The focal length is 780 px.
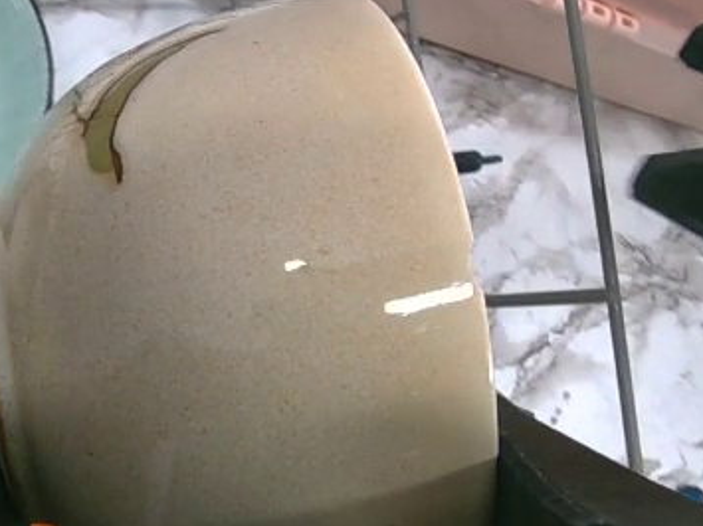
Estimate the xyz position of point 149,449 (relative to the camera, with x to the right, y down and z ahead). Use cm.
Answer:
(-2.6, 2.4, 9.6)

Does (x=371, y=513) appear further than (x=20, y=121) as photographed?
No

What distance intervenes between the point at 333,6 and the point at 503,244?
376 mm

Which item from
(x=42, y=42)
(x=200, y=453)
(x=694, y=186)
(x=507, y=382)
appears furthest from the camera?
(x=507, y=382)

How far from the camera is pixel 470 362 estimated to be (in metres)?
0.10

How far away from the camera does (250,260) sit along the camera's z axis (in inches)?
3.78

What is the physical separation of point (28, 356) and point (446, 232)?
5.8 centimetres

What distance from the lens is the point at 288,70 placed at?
0.10 metres

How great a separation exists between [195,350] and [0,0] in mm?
209

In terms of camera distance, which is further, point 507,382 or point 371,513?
point 507,382

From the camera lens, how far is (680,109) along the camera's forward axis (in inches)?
20.94

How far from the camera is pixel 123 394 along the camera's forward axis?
0.10m

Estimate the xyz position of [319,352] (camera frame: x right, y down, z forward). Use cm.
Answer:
(-0.4, 1.1, 9.6)

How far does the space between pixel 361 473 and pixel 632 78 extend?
433mm

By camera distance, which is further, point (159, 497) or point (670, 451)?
point (670, 451)

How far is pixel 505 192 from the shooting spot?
1.579 ft

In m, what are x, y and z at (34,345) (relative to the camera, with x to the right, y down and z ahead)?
(-0.042, 0.011, 0.100)

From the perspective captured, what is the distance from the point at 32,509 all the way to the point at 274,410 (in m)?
0.04

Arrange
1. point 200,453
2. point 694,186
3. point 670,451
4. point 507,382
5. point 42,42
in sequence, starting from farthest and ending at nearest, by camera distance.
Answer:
point 670,451, point 507,382, point 42,42, point 694,186, point 200,453

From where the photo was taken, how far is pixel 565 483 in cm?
8.7

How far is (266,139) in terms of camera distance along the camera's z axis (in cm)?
10.0

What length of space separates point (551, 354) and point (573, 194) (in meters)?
0.10

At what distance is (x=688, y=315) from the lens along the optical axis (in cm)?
57.4
